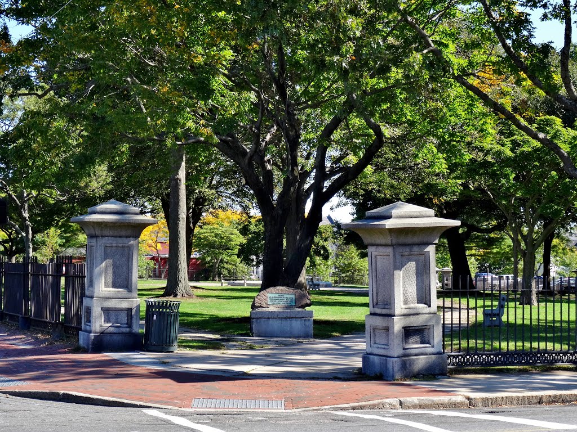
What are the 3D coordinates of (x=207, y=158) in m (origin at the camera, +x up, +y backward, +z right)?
(1.99, -24.42, -2.83)

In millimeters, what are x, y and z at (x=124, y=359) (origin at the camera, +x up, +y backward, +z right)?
(-2739, -13422, -3137)

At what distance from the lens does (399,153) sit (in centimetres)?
2977

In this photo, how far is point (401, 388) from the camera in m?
10.5

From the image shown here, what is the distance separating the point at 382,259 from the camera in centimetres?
1196

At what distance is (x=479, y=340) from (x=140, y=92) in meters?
11.0

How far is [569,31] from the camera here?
46.3ft

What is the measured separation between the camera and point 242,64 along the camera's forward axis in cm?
1944

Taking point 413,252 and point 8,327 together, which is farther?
point 8,327

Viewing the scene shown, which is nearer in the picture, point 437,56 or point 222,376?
point 222,376

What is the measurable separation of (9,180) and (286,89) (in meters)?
18.3

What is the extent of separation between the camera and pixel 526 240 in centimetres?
3334

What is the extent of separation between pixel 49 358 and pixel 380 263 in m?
6.65

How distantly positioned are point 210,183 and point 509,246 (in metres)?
30.3

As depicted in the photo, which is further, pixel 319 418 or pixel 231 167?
pixel 231 167

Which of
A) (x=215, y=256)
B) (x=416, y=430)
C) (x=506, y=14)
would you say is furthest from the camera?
(x=215, y=256)

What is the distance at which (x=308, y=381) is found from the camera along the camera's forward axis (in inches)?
440

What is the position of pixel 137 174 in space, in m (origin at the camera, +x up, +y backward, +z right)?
(1.79, -30.33, -6.50)

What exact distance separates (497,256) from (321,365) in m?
51.9

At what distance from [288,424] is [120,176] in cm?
3007

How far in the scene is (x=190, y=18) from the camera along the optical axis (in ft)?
58.1

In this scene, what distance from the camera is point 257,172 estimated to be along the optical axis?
102ft

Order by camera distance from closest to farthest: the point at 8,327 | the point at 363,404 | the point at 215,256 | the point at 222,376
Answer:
the point at 363,404, the point at 222,376, the point at 8,327, the point at 215,256
